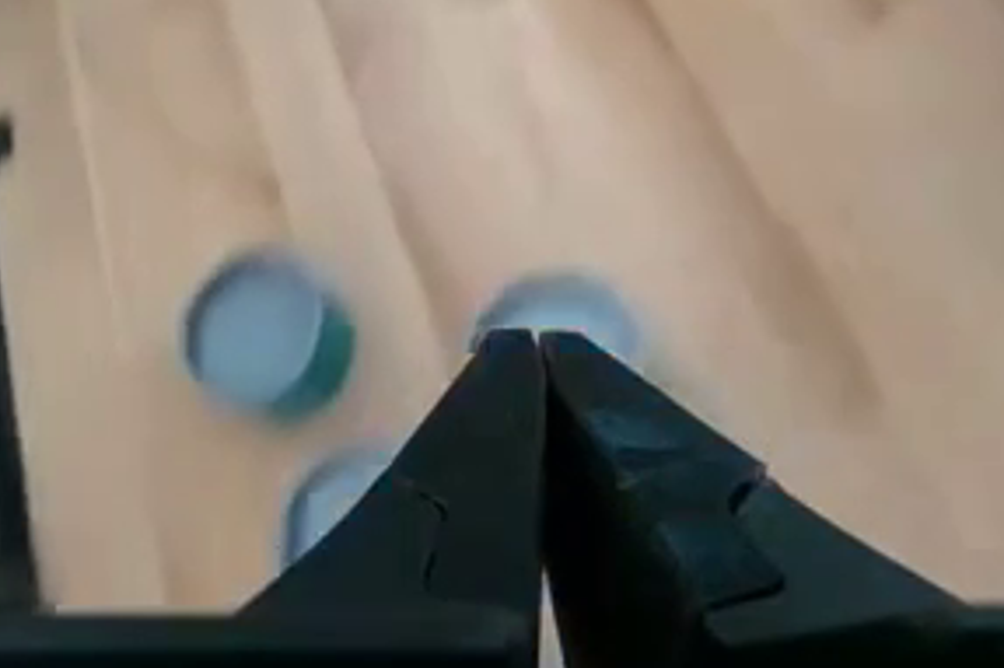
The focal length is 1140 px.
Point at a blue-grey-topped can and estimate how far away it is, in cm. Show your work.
Position in the image: (264, 316)
Opposite edges: (209, 279), (331, 400)
Apparent size = sqrt((331 - 209)**2 + (400 - 279)**2) = 172 px
True size ~ 7.2 cm
Depth = focal length * true size / apparent size = 1140 * 7.2 / 172 = 47.7 cm
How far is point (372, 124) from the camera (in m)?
0.517
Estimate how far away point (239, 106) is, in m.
0.548
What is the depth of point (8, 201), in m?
0.574
